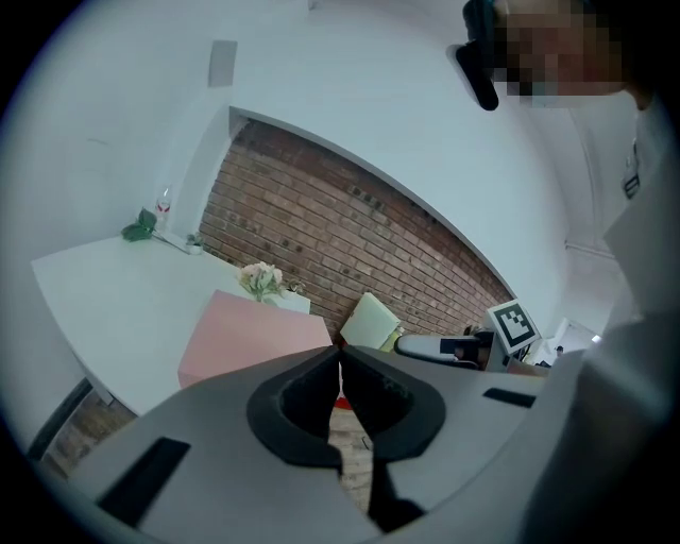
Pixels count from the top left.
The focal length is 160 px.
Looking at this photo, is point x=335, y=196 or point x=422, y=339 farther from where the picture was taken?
point x=335, y=196
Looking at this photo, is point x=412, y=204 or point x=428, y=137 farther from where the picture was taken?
point x=412, y=204
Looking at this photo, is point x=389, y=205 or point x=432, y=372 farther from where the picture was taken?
point x=389, y=205
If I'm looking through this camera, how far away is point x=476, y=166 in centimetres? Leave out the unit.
66.4
